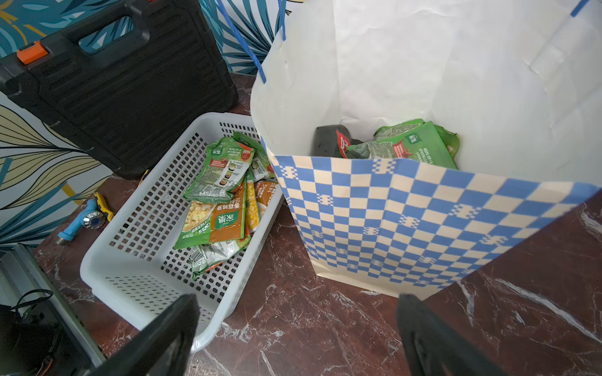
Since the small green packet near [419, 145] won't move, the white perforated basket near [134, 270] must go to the right in the image to meet it.
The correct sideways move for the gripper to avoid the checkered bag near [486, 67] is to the left.
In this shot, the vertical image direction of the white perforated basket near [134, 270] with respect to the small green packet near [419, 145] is down.
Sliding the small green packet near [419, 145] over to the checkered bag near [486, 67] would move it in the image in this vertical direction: up.
